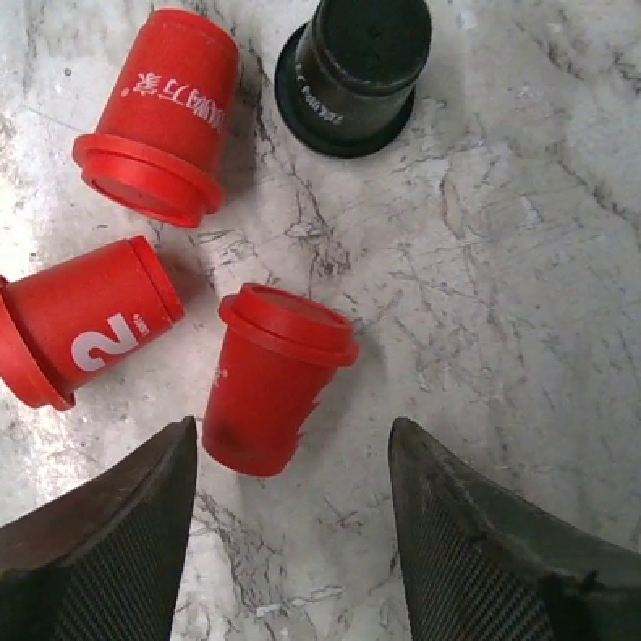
- Rotate the picture so its right edge becomes the top. Is the black coffee capsule at pixel (348,68) now below or above the red coffee capsule at pixel (52,327)?
- Above.
- Cropping slivers off the image's lower edge, which object is lost sooner, the red coffee capsule at pixel (52,327) or the black coffee capsule at pixel (348,68)?
- The red coffee capsule.
- Suppose the red coffee capsule at pixel (52,327) is dragged straight away from the black coffee capsule at pixel (348,68). Which way does it move in the camera's view, left or right?
- Left.
